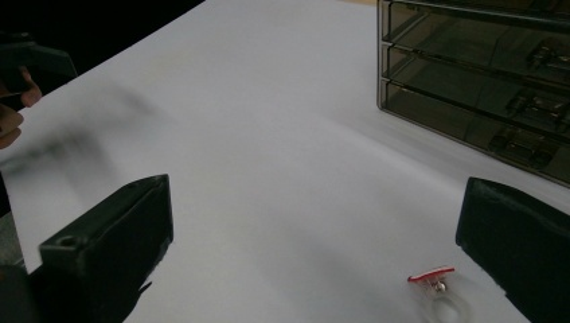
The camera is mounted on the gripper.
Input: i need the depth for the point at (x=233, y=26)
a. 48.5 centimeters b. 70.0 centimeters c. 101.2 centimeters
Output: a
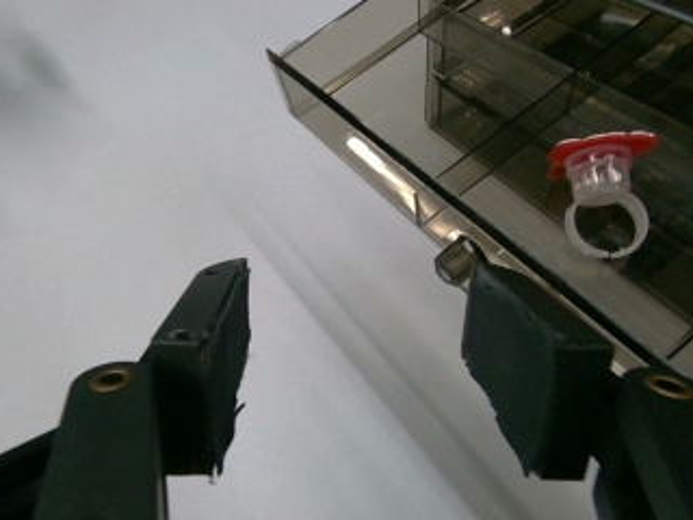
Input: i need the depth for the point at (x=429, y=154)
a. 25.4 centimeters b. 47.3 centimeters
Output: a
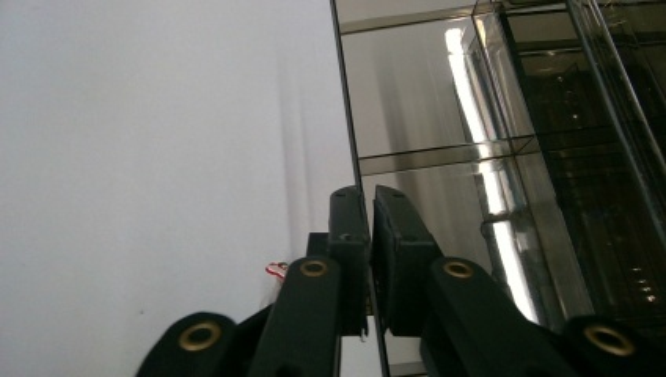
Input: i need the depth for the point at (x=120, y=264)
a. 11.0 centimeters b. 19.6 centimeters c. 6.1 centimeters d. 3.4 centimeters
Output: b
